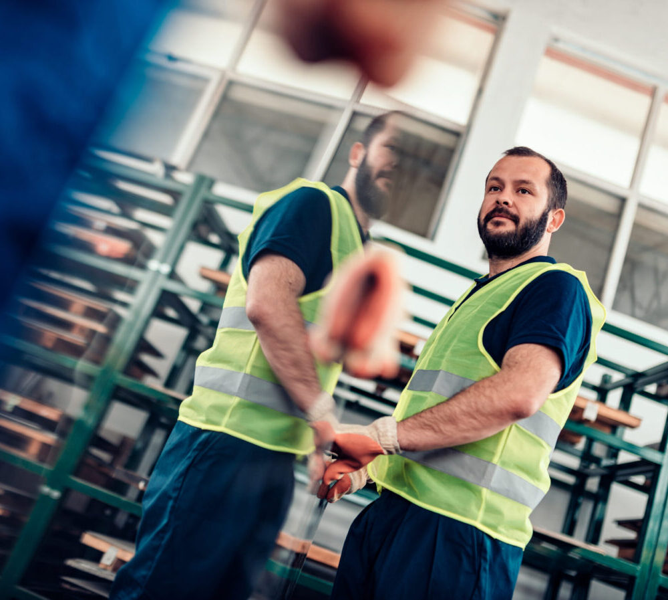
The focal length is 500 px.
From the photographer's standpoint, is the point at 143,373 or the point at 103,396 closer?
the point at 103,396

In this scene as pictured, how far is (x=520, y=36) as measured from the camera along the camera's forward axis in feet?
9.36

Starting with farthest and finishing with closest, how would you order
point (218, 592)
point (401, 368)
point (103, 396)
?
1. point (401, 368)
2. point (103, 396)
3. point (218, 592)

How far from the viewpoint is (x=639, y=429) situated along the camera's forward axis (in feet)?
8.23

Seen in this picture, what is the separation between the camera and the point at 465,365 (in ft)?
2.39

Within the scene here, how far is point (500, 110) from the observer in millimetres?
2703

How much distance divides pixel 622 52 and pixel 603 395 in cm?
209

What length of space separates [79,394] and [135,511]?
1456mm

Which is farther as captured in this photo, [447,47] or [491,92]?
[491,92]

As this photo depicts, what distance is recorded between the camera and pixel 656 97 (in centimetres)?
308

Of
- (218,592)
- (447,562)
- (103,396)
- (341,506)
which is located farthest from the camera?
(341,506)

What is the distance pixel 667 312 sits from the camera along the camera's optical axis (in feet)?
9.36

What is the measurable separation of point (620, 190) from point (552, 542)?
2.21 metres

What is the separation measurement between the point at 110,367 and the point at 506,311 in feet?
1.92

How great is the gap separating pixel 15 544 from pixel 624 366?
255 cm

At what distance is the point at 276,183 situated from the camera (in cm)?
77

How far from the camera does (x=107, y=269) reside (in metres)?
0.30

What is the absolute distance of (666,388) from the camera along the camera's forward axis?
2.14 m

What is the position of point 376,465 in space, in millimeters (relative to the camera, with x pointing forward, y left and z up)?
(841, -71, -277)

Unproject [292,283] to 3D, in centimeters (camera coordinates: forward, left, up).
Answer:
(39, 3, 1)

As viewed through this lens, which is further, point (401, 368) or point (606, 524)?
point (606, 524)

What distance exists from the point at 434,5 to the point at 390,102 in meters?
0.10

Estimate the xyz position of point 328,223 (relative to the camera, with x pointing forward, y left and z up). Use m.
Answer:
(0.39, 0.00, 0.06)
